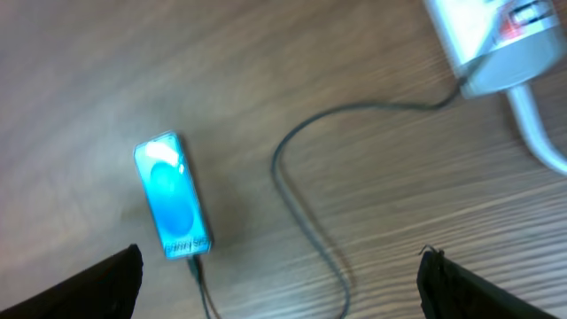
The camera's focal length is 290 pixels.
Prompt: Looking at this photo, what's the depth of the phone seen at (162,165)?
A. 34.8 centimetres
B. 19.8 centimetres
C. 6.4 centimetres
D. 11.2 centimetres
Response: A. 34.8 centimetres

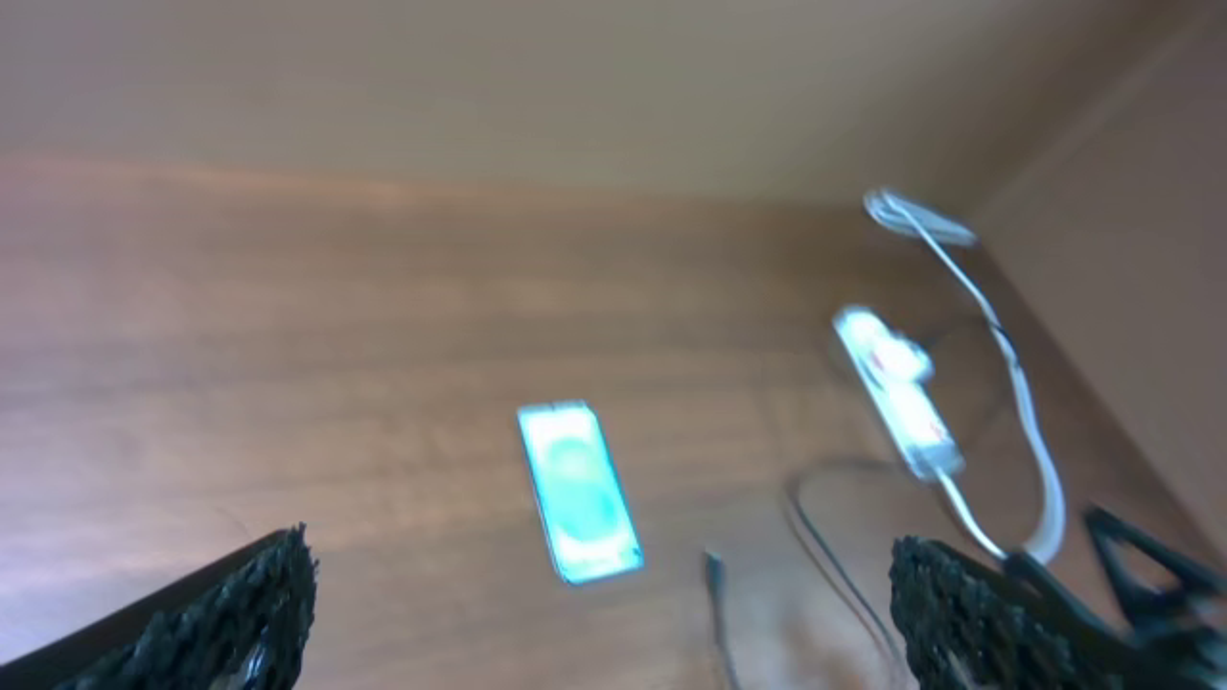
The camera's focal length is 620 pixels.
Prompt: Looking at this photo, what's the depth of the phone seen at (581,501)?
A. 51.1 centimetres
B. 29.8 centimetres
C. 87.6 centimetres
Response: A. 51.1 centimetres

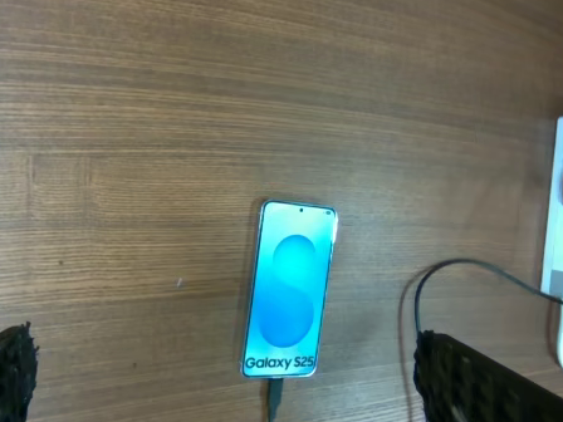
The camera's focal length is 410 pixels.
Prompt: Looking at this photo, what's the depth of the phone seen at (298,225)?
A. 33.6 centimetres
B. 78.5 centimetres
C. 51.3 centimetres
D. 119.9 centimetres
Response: A. 33.6 centimetres

